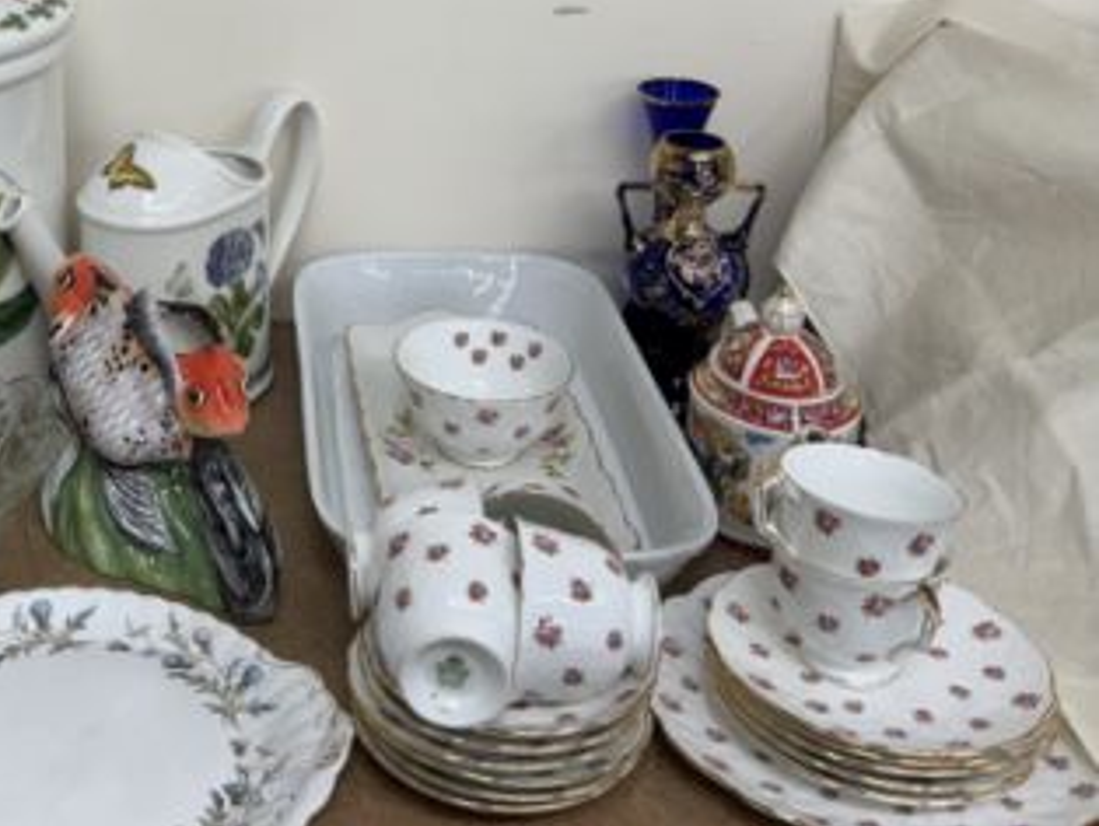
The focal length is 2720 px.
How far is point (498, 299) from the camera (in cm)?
164.0
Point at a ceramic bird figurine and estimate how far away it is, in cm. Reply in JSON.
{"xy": [148, 435], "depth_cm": 136.9}
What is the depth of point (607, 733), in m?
1.253
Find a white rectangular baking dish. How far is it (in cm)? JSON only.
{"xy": [519, 299], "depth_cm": 164.0}
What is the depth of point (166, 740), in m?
1.293
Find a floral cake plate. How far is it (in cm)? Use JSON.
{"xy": [61, 750], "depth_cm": 129.0}
